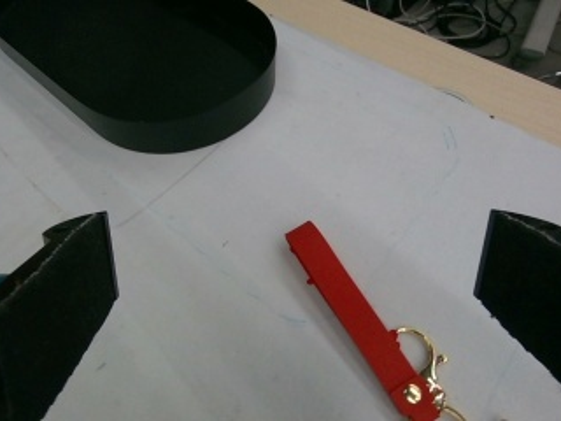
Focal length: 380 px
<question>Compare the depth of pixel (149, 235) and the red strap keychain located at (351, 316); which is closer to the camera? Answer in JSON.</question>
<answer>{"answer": "red strap keychain located at (351, 316)"}</answer>
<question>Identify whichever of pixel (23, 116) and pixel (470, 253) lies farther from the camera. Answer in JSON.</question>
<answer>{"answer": "pixel (23, 116)"}</answer>
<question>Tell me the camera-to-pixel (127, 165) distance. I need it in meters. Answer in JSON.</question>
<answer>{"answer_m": 0.246}</answer>
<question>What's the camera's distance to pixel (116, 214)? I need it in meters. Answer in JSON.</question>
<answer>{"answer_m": 0.225}</answer>
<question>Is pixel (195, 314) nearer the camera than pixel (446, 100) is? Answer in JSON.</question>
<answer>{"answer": true}</answer>
